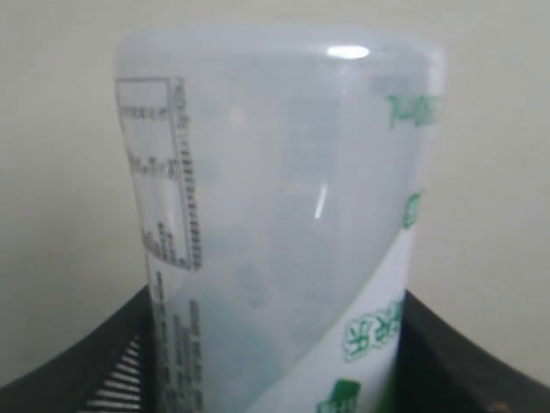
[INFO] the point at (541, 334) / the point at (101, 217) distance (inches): 9.3
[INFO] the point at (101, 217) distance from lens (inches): 10.0
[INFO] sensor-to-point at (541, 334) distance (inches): 8.0
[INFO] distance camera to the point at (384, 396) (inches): 3.5
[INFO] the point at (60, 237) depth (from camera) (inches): 10.3
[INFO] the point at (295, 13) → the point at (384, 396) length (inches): 7.3
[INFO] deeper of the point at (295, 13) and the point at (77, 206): point at (77, 206)
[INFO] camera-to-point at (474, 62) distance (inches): 7.9
